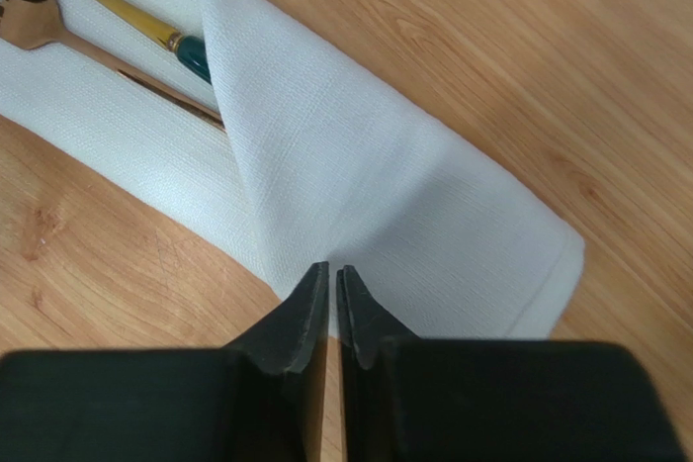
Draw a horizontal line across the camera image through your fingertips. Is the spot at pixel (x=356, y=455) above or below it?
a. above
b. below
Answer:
b. below
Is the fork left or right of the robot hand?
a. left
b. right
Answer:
a. left
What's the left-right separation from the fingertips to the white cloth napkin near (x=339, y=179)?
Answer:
right 0.1 inches
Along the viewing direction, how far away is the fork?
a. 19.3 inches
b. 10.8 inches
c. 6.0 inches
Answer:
c. 6.0 inches
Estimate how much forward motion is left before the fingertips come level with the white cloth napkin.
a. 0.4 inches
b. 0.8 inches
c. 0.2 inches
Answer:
b. 0.8 inches
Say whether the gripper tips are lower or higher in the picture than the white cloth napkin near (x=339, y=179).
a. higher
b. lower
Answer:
b. lower
